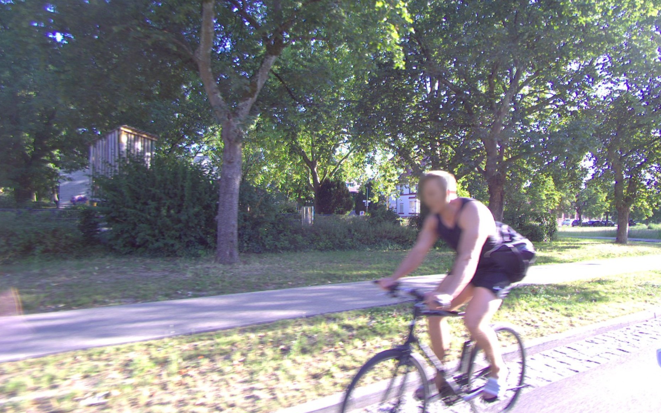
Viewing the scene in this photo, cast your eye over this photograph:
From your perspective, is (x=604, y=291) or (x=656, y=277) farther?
(x=656, y=277)

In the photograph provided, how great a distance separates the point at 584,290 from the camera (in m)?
6.93

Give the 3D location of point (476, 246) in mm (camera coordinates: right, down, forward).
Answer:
(1120, 292, 2693)

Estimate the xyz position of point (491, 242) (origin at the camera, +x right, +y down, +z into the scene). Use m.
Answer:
(1.06, 0.22, 2.30)

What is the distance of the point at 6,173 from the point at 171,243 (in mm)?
19305

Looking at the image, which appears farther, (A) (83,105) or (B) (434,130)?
(B) (434,130)

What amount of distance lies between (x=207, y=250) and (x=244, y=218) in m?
1.22

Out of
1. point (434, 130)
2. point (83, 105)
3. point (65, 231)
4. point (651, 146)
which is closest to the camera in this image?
point (65, 231)

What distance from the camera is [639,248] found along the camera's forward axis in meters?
14.7

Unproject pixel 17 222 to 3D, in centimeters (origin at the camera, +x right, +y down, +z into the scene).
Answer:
(-685, 33, 775)

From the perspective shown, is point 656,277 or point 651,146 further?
point 651,146

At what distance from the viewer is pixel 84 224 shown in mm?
9039

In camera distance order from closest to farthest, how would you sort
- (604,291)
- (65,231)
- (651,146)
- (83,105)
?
(604,291) → (65,231) → (83,105) → (651,146)

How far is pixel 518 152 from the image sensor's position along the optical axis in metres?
11.9

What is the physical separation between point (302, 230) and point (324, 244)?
3.07 feet

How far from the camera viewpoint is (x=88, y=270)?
6600 millimetres

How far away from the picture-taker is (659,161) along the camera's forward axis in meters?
18.2

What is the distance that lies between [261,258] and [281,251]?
1130 millimetres

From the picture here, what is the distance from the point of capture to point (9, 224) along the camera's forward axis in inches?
294

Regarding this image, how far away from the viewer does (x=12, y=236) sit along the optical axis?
7331mm

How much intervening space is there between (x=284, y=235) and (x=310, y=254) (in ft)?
5.52

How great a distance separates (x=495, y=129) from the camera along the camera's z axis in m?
11.7

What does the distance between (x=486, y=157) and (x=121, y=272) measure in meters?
11.0
